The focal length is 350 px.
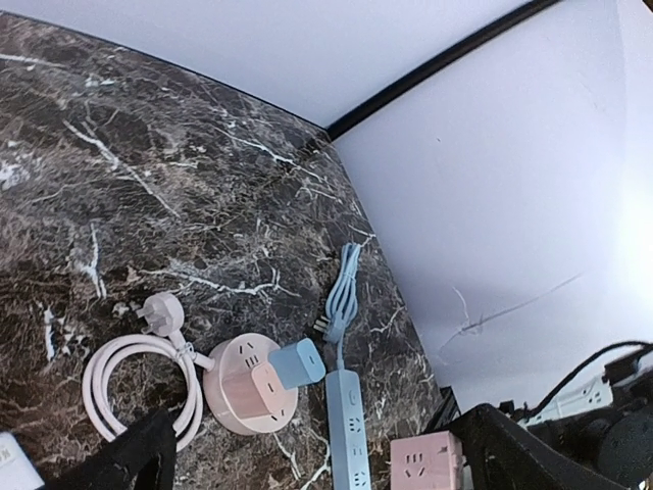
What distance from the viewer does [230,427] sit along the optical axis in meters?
0.287

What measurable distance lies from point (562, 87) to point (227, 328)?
2.749ft

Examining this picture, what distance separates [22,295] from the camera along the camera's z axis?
197mm

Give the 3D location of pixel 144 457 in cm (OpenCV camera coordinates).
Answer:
(-4.4, 5.4, 7.0)

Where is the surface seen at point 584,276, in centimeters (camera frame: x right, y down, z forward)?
(57.6, 6.4, 60.5)

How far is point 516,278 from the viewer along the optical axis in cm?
69.1

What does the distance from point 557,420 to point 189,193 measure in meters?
0.459

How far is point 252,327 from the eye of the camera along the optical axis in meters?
0.380

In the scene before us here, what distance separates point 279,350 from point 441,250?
569 mm

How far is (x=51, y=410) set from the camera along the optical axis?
18.0 centimetres

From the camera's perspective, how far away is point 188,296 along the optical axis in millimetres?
330

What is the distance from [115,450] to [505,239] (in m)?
0.796

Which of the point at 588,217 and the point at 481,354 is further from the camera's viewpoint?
the point at 481,354

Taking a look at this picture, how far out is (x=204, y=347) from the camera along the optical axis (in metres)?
0.317

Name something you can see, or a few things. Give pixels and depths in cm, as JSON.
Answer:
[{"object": "loose white plug", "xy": [161, 306], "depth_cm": 26.7}]

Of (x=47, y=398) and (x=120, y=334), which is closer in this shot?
(x=47, y=398)

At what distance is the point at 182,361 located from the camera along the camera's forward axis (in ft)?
0.904

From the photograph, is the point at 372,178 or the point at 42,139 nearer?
the point at 42,139
